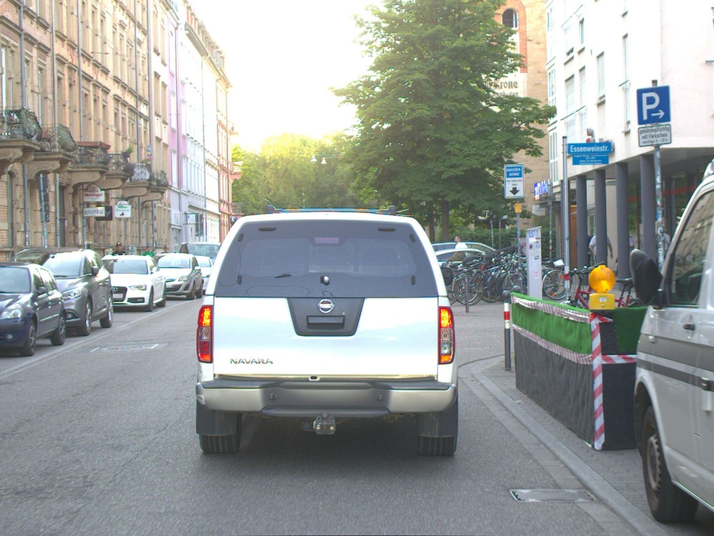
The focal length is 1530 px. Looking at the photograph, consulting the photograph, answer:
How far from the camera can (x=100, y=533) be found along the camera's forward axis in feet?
26.8

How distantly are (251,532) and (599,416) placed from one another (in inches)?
170

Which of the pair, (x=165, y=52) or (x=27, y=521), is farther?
(x=165, y=52)

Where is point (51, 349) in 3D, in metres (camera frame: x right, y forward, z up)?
(-4.95, 24.83, -1.31)

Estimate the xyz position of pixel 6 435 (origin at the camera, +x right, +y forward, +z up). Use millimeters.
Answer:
(-2926, 12765, -1391)

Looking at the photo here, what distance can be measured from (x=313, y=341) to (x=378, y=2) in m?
45.7

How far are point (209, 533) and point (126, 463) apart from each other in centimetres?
272

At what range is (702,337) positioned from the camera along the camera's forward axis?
290 inches

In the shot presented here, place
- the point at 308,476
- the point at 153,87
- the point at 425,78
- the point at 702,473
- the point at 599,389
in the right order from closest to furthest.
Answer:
the point at 702,473
the point at 308,476
the point at 599,389
the point at 425,78
the point at 153,87

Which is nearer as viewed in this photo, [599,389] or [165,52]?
[599,389]

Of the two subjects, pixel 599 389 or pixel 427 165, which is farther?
pixel 427 165

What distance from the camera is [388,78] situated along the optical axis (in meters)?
56.1

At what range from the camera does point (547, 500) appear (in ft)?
31.4

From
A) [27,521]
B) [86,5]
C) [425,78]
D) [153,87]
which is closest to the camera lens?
[27,521]

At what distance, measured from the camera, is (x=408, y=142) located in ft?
176

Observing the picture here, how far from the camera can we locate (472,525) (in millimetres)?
8595

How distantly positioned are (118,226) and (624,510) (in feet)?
176

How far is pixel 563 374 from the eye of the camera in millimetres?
13609

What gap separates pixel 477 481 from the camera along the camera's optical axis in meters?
10.1

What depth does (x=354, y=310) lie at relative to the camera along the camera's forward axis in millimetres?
9968

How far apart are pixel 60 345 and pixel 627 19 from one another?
18.3 m

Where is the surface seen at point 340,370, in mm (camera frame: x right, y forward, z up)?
(-108, 9917, -664)

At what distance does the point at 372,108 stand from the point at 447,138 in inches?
433
